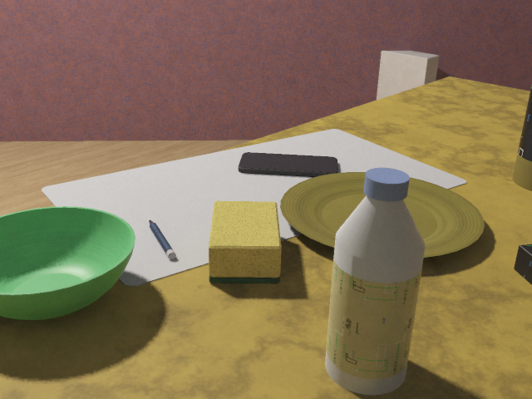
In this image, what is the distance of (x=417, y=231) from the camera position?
42.6 centimetres

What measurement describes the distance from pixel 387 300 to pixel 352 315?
29 mm

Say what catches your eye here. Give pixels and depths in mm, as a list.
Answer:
- phone (287,165): 866 mm
- bottle (374,288): 418 mm

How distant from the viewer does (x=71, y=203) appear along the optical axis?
0.749m

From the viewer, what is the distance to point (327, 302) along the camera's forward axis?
56.6 centimetres

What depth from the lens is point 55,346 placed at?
0.498 metres

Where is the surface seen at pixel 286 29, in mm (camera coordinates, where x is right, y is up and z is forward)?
(111, 930, 3317)

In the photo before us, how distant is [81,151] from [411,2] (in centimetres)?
198.4

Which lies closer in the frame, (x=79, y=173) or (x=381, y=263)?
(x=381, y=263)

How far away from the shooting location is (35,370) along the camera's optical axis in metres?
0.471

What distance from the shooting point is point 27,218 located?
1.989 ft

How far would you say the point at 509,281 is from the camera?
610 mm

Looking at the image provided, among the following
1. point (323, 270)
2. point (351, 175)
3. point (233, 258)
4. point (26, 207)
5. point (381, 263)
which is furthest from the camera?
point (26, 207)

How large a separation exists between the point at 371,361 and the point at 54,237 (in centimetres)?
34.7

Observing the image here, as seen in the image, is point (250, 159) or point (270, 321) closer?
point (270, 321)

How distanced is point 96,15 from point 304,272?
293.3 centimetres

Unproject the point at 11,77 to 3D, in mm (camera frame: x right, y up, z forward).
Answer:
(-1379, 659, 3283)

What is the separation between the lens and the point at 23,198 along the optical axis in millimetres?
2730
